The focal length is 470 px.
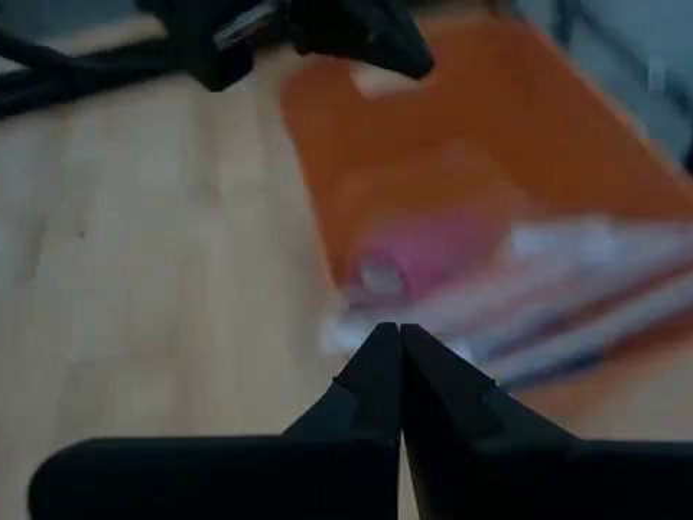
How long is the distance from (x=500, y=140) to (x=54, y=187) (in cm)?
43.5

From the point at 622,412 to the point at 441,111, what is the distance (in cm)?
25.0

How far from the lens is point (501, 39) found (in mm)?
338

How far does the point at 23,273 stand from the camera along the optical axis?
41.6 centimetres

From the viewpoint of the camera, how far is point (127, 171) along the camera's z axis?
47.4 cm

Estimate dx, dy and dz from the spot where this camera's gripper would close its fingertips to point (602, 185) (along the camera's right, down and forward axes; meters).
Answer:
(0.138, -0.063, 0.163)

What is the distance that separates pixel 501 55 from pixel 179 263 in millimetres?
301

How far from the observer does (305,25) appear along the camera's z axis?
26.1 cm

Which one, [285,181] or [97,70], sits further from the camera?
[97,70]

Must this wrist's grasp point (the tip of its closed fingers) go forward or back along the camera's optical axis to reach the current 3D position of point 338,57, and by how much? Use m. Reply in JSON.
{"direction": "forward", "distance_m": 0.172}

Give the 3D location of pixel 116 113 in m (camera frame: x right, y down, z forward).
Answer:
(-0.263, -0.167, 0.537)

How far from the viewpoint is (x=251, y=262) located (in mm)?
382

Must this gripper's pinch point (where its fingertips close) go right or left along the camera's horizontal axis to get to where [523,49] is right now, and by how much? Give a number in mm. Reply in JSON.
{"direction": "right", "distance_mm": 110}

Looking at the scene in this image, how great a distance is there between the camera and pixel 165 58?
0.557m

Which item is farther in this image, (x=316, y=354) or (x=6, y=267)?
(x=6, y=267)

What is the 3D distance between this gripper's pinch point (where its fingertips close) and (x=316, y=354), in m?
0.224

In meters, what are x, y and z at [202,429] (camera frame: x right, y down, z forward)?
(-0.094, 0.112, 0.308)

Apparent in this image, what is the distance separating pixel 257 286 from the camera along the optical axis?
1.205 feet

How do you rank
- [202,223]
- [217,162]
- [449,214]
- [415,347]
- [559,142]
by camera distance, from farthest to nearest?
[217,162] → [202,223] → [449,214] → [559,142] → [415,347]

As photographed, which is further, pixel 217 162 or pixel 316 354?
pixel 217 162

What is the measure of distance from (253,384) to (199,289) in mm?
98

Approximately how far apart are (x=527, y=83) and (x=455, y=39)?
6.1 cm

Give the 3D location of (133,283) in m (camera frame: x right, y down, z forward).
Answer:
(-0.176, 0.020, 0.389)

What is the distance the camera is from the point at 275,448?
3.5 cm

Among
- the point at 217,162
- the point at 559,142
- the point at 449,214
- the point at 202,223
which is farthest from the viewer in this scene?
the point at 217,162

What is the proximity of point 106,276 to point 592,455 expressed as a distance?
42.7cm

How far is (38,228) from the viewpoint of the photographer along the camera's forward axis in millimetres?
448
